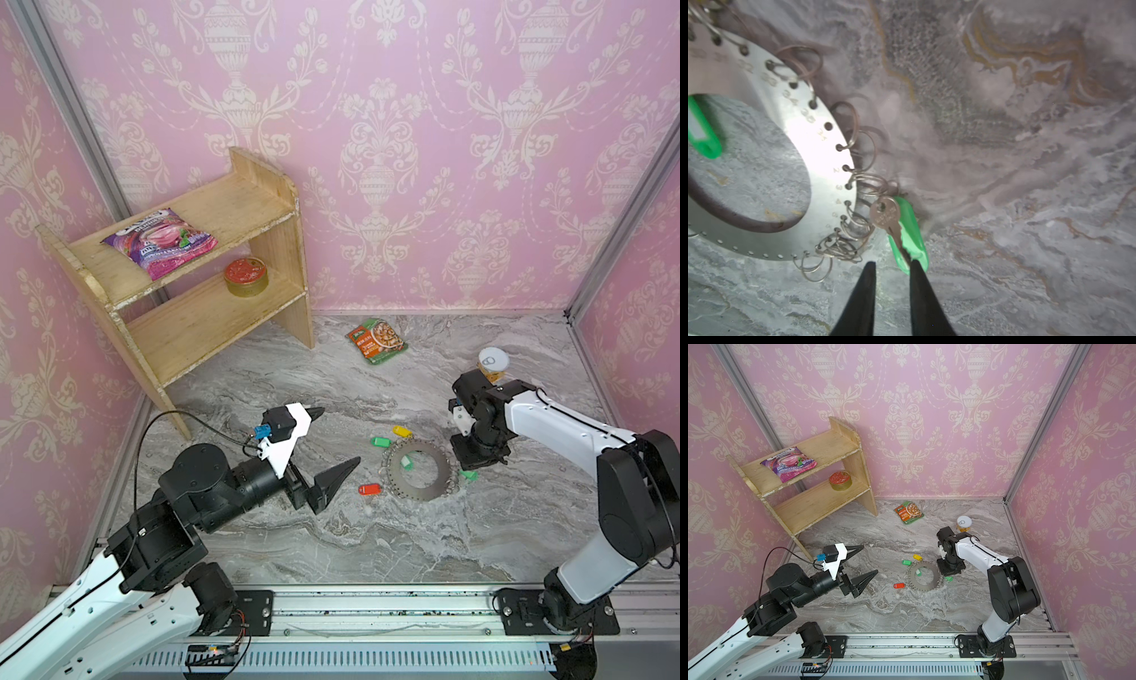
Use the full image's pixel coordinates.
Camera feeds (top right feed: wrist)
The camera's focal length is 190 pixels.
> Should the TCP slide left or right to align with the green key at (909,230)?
right
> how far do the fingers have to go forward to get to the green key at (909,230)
~1.9 cm
